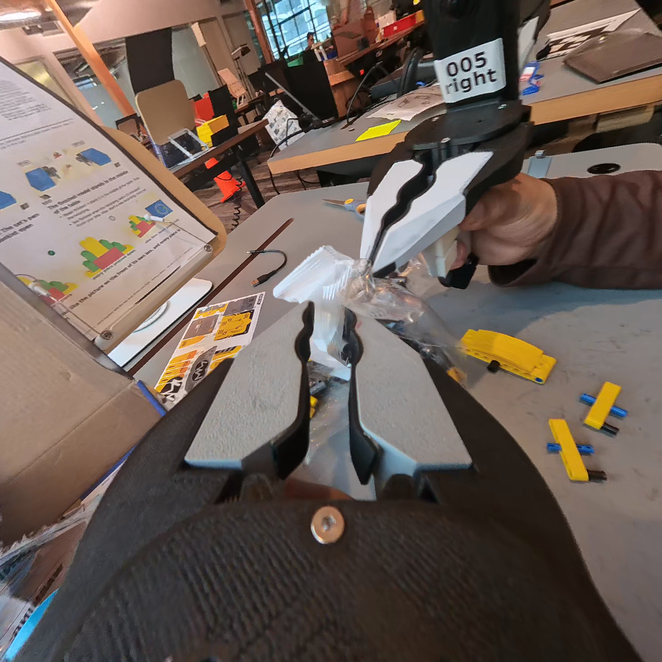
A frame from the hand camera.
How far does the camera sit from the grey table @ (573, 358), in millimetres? 227 millimetres.
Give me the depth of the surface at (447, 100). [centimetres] 20.0 centimetres.
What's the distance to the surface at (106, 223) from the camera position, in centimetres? 38.0 centimetres.
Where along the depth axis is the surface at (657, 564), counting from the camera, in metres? 0.142 metres.
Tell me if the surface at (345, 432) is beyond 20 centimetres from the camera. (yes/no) Yes.
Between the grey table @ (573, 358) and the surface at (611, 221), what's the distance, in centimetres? 11.7 centimetres.
